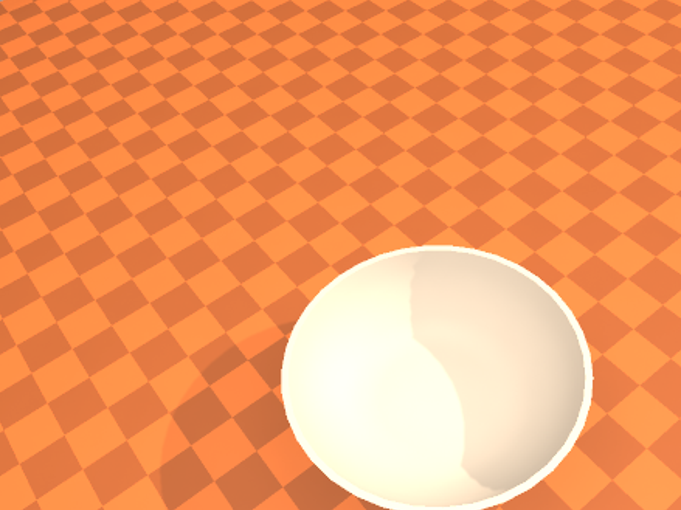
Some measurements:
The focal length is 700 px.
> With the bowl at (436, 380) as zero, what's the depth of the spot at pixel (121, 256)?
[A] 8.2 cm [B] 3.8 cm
[A]
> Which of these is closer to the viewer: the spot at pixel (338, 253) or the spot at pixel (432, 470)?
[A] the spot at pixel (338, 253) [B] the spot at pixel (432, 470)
[B]
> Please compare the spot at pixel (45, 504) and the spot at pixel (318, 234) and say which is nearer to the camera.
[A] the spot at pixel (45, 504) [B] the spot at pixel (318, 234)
[A]
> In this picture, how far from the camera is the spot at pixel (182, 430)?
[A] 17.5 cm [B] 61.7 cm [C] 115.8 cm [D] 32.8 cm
[D]
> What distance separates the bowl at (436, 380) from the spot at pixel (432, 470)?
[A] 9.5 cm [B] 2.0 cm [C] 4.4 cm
[C]
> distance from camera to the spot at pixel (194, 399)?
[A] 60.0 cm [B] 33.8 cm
[B]
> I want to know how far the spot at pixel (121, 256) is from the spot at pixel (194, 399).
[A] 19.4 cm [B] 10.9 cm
[B]
